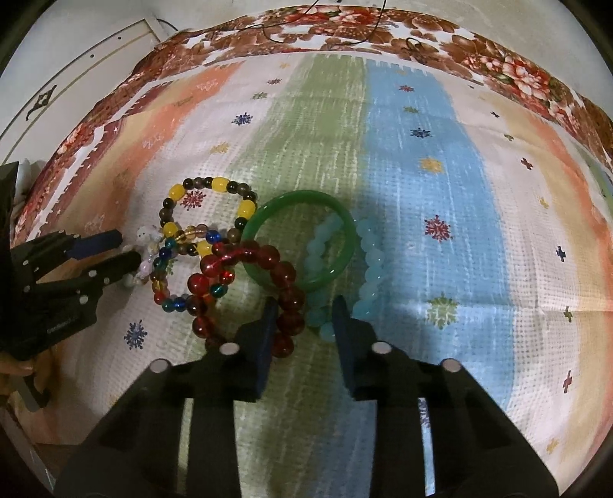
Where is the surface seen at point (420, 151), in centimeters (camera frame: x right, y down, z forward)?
(10.2, -8.6, 18.1)

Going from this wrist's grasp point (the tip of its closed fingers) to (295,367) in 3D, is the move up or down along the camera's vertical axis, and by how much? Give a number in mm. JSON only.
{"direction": "down", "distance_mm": 27}

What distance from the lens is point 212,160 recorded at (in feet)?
0.639

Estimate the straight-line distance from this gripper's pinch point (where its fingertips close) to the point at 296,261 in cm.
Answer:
3.3

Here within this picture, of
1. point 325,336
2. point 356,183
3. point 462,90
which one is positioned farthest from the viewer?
point 462,90

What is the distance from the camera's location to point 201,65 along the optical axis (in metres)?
0.387

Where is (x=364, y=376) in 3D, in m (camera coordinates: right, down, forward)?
(0.019, 0.042, 0.067)

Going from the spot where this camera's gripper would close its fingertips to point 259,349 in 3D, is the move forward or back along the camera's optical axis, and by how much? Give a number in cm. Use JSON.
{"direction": "back", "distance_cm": 5.2}

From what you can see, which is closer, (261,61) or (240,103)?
(240,103)

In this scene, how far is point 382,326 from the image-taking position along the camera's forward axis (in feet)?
0.393

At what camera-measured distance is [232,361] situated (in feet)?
0.228

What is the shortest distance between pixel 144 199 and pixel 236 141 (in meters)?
0.106

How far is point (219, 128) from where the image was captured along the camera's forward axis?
22.2cm

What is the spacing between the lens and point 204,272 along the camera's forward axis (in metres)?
0.127

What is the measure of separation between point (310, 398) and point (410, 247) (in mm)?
108

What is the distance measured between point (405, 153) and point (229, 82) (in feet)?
0.972

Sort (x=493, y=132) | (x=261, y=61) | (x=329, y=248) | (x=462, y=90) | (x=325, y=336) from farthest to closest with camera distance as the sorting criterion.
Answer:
(x=261, y=61)
(x=462, y=90)
(x=493, y=132)
(x=329, y=248)
(x=325, y=336)

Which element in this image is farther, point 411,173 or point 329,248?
point 411,173

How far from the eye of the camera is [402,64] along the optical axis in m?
0.295

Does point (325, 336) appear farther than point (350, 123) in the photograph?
No

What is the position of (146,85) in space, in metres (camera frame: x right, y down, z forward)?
(-0.415, -0.418, 0.388)

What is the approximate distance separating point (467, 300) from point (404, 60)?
0.441 meters

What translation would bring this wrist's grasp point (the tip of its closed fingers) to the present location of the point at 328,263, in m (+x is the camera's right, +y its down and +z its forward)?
(0.012, -0.027, 0.012)

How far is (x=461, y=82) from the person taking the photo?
0.913ft

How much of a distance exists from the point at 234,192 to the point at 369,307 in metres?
0.129

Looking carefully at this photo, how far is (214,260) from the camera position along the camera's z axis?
12.9cm

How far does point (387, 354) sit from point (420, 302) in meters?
0.062
